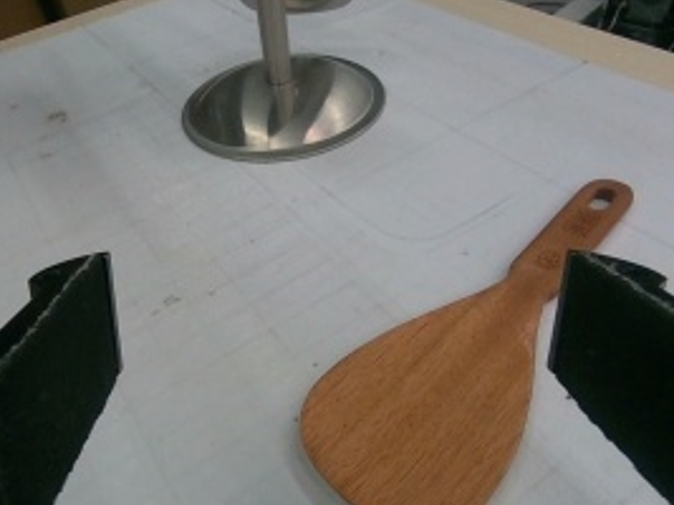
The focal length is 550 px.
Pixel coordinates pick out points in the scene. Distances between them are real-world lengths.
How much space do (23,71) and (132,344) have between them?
36.2 cm

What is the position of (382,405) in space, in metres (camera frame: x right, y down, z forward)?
(0.017, 0.059, 0.216)

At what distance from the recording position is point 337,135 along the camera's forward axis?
1.185ft

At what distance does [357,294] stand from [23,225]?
0.693 ft

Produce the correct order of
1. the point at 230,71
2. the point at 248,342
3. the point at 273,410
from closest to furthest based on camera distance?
1. the point at 273,410
2. the point at 248,342
3. the point at 230,71

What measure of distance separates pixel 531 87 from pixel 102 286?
1.243 ft

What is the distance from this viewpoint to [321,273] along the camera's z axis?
0.911 feet

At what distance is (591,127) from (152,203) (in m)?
0.27

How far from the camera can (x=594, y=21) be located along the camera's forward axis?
62.94 inches

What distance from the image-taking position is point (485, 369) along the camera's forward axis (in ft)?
0.74

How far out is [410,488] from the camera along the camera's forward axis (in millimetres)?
192

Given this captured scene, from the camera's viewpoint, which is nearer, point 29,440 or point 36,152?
point 29,440

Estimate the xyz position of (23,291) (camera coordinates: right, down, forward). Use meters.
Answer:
(-0.169, 0.021, 0.279)

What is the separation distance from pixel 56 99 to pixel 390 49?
27.7 centimetres

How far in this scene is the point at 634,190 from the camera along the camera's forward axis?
31.0 cm

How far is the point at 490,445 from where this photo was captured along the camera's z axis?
20.3cm

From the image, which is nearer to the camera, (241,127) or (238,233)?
(238,233)

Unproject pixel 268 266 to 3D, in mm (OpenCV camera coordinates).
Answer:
(-36, 7, 283)

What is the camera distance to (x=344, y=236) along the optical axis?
0.30 metres

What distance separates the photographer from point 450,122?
1.213ft

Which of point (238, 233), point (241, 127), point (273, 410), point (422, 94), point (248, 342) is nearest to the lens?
point (273, 410)

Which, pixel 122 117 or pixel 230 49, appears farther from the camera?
pixel 230 49

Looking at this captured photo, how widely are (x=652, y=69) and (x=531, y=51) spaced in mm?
83
